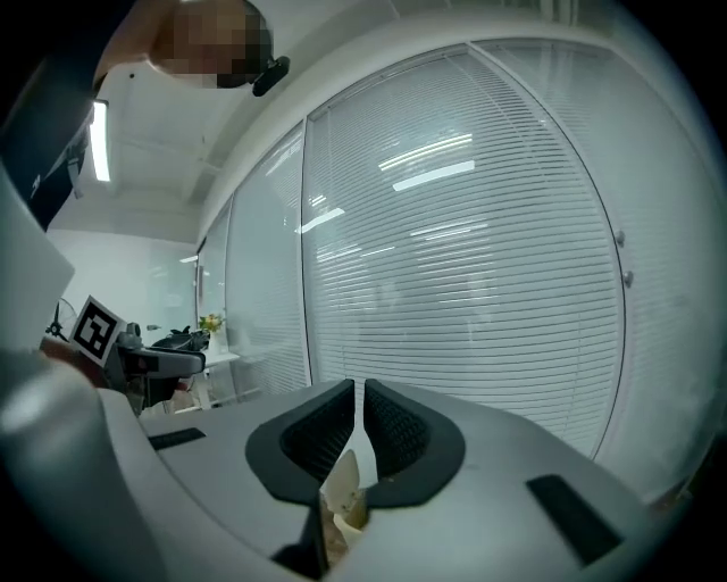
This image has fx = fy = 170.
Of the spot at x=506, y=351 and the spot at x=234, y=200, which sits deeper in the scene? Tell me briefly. The more distant is the spot at x=234, y=200.
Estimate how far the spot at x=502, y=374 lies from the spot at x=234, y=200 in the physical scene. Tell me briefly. Around 72.0 inches.
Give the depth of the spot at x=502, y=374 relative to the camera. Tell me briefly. It's 12.6 inches away.
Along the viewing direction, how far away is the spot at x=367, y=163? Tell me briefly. Somewhere near 19.7 inches.
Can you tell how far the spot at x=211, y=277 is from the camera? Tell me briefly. Depth: 51.4 inches.
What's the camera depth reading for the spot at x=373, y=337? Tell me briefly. About 19.3 inches from the camera.
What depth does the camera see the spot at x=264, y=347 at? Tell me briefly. Depth: 32.4 inches.
